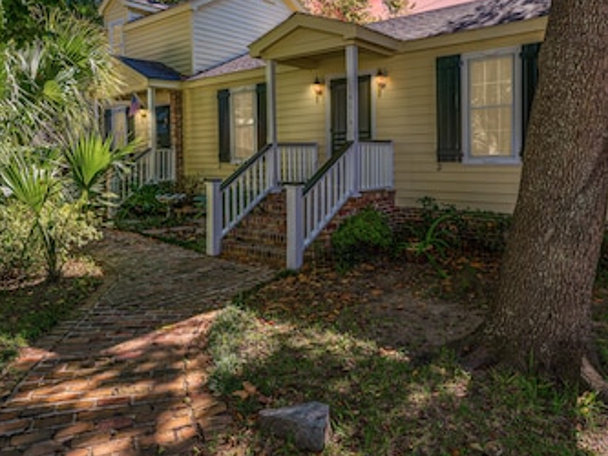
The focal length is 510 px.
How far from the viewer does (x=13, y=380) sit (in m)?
3.88

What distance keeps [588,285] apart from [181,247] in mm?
6415

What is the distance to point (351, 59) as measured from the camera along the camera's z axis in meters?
7.66

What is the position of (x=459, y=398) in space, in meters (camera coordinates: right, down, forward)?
(1.01, 1.09, 3.47)

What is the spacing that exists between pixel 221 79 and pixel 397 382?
31.4 feet

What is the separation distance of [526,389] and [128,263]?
568 cm

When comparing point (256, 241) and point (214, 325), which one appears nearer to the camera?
point (214, 325)

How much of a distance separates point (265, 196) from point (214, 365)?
4.91m

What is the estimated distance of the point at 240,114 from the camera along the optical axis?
461 inches

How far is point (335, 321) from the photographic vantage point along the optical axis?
503 centimetres

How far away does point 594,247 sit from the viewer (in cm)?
360

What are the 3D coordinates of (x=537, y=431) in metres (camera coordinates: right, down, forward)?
(1.37, 1.17, 3.14)

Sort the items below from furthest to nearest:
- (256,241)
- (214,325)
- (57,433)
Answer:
(256,241) → (214,325) → (57,433)

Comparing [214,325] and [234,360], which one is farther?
[214,325]

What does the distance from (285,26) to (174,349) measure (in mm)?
5819

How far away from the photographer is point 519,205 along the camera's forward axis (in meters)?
3.72

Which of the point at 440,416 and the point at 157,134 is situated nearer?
the point at 440,416

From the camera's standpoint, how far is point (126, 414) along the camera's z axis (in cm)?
336

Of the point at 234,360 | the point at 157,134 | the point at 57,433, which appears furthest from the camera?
the point at 157,134

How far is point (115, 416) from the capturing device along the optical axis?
3.34 m

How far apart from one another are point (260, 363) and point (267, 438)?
1018mm

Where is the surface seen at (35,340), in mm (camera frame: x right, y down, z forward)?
(-2365, 960, 4682)

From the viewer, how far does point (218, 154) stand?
1225cm
